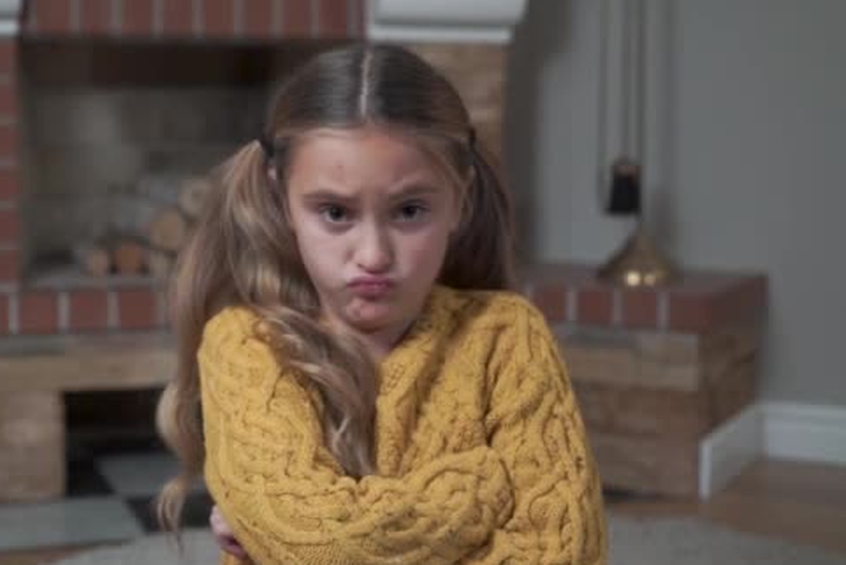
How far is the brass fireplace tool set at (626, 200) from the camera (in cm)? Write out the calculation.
Edge pixels: (639, 164), (625, 286)
Real span: about 22.8 cm
Span in the image = sqrt((639 - 625)^2 + (286 - 164)^2) = 123 px
Focal length: about 1470 px
Depth = focal length * real span / span in the image = 1470 * 22.8 / 123 = 272.5 cm
